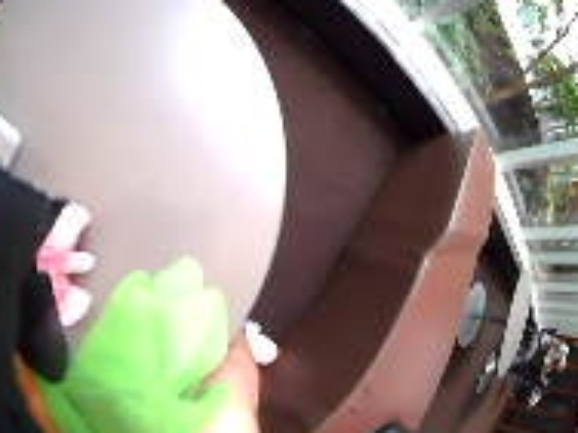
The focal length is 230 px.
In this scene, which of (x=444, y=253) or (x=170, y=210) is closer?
(x=170, y=210)

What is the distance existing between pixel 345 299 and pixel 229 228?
572 mm

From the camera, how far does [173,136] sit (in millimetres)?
337

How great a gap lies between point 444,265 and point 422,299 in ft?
0.48

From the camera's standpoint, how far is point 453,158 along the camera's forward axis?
31.05 inches

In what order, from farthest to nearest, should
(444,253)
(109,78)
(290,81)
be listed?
1. (290,81)
2. (444,253)
3. (109,78)

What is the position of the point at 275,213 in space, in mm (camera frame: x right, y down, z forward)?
(-25, -5, 411)

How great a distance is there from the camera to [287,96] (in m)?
0.91

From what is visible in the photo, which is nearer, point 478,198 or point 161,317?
point 161,317

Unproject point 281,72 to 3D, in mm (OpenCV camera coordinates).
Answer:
(-43, -632, 899)

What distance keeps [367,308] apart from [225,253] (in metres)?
0.51

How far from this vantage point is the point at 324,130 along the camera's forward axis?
3.197ft

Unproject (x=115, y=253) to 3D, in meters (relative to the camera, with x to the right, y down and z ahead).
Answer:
(-0.259, 0.062, 0.302)

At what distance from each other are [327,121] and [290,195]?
393 millimetres

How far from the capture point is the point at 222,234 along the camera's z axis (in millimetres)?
372

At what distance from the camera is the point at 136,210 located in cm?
31.7

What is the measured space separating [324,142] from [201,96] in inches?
27.69

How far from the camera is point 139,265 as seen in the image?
1.044 ft

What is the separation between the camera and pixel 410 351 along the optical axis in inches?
23.23

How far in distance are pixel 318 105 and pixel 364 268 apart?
72.4 cm

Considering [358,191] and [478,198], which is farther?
[358,191]

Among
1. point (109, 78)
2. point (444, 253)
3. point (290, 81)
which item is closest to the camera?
point (109, 78)

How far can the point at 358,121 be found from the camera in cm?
105.6
